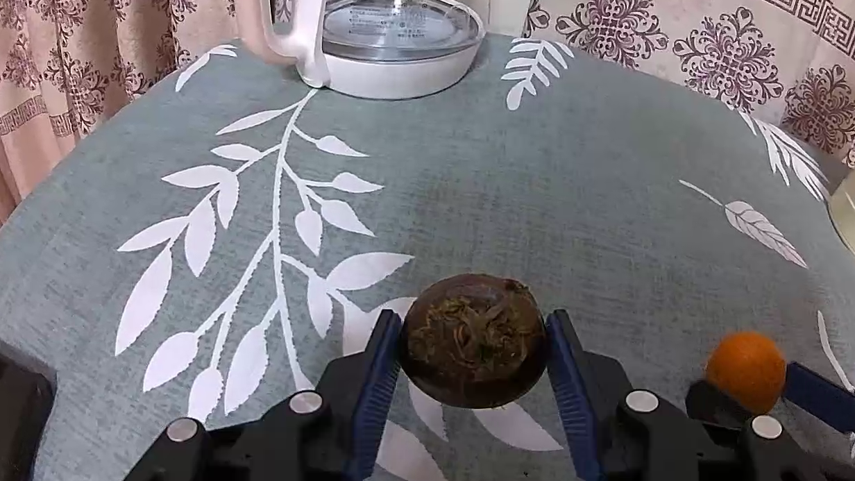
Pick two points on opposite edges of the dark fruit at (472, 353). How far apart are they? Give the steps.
Actual span ≈ 3.9 cm
Edge pixels: (463, 408), (487, 274)
Apparent span = √((487 - 463)² + (408 - 274)²) = 136 px
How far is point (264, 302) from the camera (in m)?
0.15
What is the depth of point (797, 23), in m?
0.34
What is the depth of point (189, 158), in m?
0.20
